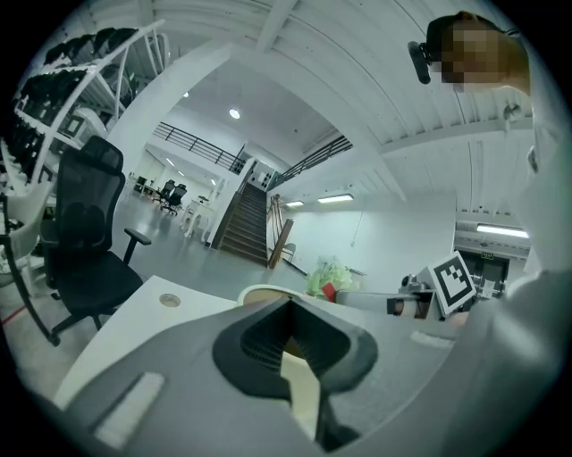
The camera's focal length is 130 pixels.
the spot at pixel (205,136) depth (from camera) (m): 4.3
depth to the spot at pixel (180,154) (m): 3.9
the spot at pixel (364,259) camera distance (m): 2.5
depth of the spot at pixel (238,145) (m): 5.2
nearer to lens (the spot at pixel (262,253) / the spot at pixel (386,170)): spot at pixel (386,170)
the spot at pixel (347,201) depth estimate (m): 3.4
